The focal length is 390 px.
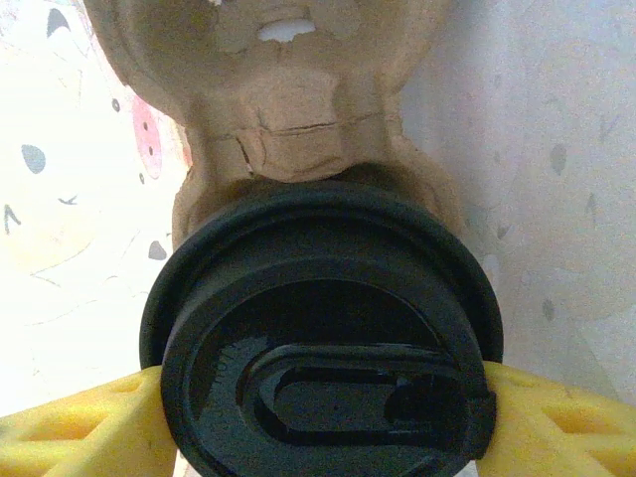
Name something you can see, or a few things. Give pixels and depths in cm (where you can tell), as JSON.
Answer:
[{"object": "brown pulp tray", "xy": [298, 130]}, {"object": "coffee cup", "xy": [323, 328], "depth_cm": 7.6}]

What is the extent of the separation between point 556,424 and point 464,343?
0.020 metres

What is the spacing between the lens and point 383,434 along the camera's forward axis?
83 millimetres

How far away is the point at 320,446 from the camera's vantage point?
0.271 ft

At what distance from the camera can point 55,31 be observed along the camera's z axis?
0.342ft

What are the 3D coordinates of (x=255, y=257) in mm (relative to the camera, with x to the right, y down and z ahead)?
(-12, 4, 75)

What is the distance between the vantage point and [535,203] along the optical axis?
0.124m

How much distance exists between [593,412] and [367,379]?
0.041 meters

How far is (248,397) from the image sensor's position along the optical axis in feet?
0.257

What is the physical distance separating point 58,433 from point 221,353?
0.105 ft

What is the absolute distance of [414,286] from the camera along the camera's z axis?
7.3 cm

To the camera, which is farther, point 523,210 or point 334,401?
point 523,210

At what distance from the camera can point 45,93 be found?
3.96 inches

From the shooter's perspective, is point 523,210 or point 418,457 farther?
point 523,210

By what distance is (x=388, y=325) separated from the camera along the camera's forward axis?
0.249 ft

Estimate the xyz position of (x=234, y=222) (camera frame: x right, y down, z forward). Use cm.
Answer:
(-1.8, -0.4, 8.2)

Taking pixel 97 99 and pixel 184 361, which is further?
pixel 97 99

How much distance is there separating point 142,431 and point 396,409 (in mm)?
50
